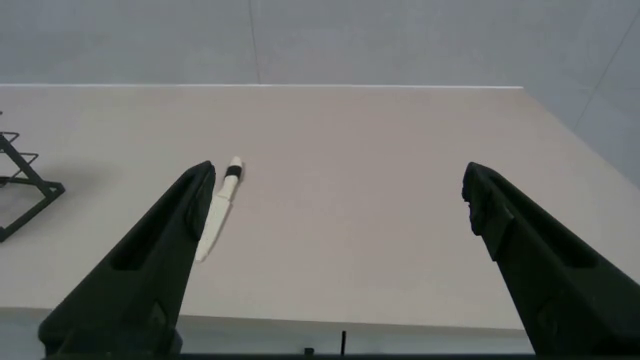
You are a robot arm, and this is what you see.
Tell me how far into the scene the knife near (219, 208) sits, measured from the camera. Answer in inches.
16.0 inches
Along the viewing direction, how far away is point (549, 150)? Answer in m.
0.503 meters
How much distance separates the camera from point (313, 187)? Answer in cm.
43.8 centimeters
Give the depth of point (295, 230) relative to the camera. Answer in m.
0.385 meters
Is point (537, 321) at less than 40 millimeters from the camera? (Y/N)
N
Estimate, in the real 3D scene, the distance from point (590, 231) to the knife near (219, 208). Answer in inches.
17.8 inches
